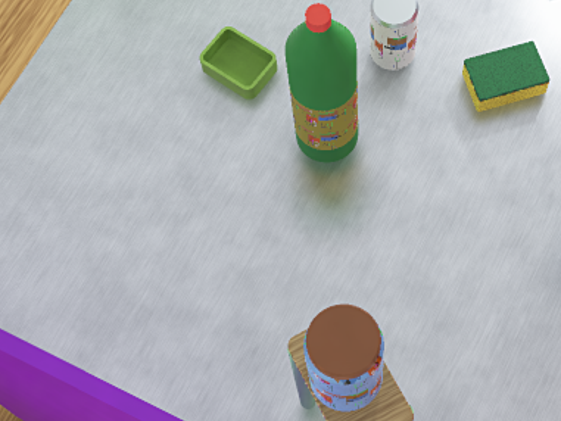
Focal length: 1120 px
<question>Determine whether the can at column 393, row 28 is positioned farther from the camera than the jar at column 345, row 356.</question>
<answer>Yes.</answer>
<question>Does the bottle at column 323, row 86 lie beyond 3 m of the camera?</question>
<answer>No.</answer>
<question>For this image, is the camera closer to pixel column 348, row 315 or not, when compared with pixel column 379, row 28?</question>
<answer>Yes.</answer>
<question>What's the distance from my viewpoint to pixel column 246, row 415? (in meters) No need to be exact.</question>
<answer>1.4 m.</answer>
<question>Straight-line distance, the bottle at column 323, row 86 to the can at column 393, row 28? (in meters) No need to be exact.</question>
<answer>0.2 m.</answer>
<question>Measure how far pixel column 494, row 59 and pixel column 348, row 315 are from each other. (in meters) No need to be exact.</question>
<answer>0.6 m.</answer>
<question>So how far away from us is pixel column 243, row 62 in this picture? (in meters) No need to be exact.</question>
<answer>1.6 m.</answer>
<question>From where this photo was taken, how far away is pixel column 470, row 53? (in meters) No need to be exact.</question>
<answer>1.6 m.</answer>
